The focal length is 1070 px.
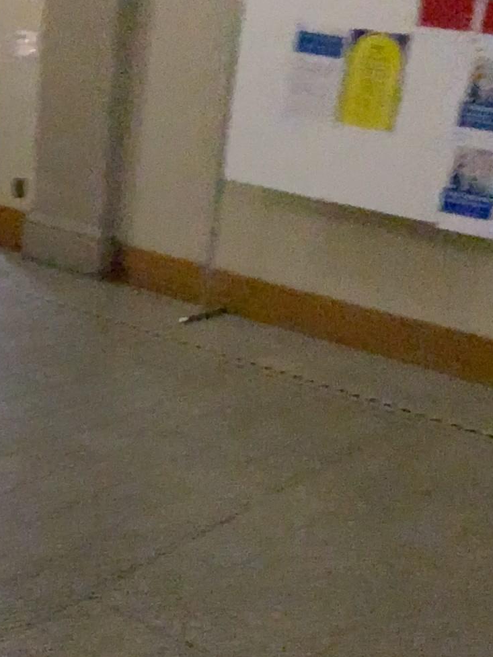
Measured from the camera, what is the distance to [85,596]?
277 centimetres

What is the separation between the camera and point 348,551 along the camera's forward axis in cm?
325

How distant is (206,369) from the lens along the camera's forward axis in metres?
4.99

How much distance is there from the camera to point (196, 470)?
147 inches

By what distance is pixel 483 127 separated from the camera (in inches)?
190

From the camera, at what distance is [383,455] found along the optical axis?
415cm

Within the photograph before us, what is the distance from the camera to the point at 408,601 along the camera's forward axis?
299 cm

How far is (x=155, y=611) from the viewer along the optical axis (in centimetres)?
274
